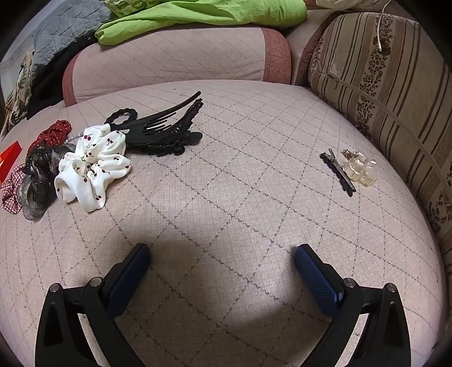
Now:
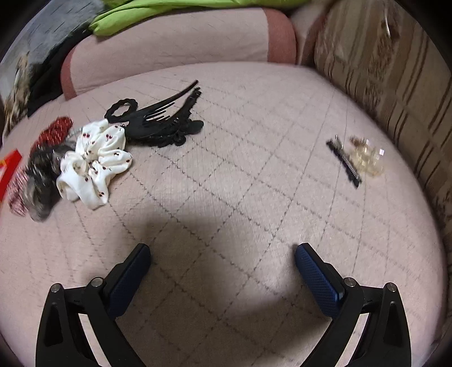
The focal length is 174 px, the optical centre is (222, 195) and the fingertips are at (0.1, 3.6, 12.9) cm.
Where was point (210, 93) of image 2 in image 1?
[208, 107]
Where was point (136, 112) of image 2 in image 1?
[136, 121]
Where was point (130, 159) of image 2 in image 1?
[130, 166]
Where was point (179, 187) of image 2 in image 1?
[177, 194]
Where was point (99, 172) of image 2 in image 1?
[98, 175]
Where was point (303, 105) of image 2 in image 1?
[298, 121]
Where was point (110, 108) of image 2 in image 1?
[110, 116]
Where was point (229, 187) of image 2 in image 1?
[227, 196]
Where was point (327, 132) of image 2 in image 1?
[321, 146]
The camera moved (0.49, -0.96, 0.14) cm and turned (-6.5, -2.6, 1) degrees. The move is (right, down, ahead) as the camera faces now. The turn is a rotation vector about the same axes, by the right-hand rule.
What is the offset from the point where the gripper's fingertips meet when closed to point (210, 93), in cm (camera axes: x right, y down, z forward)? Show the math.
Match in image 1: (208, 107)
Lens distortion: too large to triangulate
Depth ≈ 22.9 cm
Right of the camera ≈ -1.9 cm
Down from the camera ≈ -15.5 cm
Offset = (right, down, depth) - fingertips = (-1.9, -15.5, 22.9) - (0.1, 3.6, 12.9) = (-2.0, -19.1, 10.0) cm
Between the fingers? no
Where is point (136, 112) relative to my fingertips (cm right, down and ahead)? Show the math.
Match in image 1: (136, 121)
Lens distortion: too large to triangulate
Depth ≈ 16.1 cm
Right of the camera ≈ -9.7 cm
Down from the camera ≈ -9.3 cm
Offset = (right, down, depth) - fingertips = (-9.7, -9.3, 16.1) - (0.1, 3.6, 12.9) = (-9.8, -12.9, 3.2) cm
Between the fingers? no
